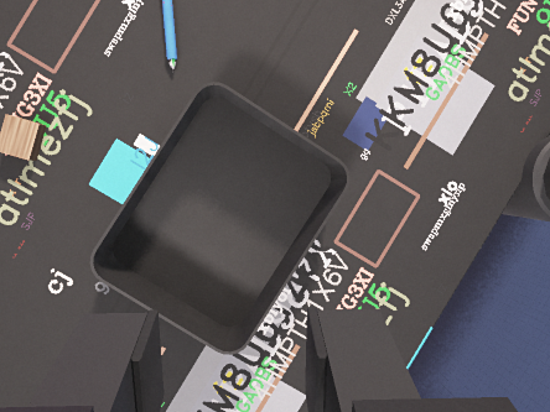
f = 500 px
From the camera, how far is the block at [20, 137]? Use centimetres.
43.1 cm

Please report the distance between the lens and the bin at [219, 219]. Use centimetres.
46.6 cm

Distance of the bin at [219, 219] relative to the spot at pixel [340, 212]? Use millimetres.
114 mm

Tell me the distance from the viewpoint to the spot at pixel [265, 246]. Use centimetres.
47.1 cm

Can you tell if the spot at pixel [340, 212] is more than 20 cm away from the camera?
yep

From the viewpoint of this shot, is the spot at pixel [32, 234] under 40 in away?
yep

